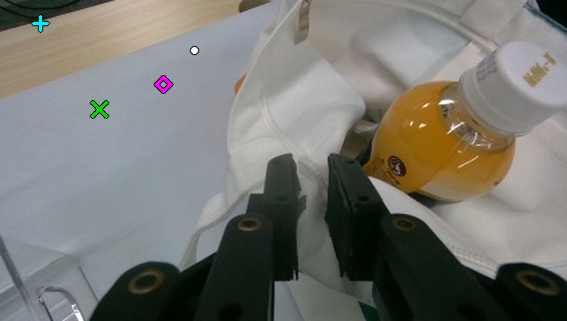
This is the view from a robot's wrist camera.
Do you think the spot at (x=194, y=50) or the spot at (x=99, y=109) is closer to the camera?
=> The spot at (x=99, y=109) sits closer.
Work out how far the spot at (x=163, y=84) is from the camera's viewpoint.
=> Depth: 10.4 inches.
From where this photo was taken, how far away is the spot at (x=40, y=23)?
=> Around 11.6 inches.
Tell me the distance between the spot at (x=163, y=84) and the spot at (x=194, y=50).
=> Estimated: 2.0 inches.
